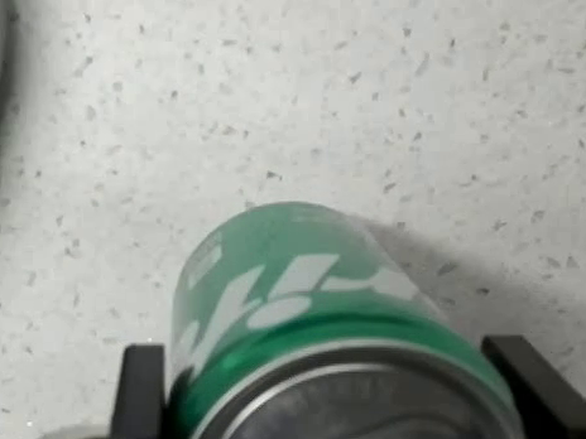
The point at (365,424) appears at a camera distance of 13.6 centimetres.
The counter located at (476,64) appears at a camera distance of 24.2 centimetres.
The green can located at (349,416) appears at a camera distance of 13.6 centimetres.
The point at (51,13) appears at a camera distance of 23.3 centimetres.
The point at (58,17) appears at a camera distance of 23.3 centimetres.
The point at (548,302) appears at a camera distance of 26.7 centimetres.
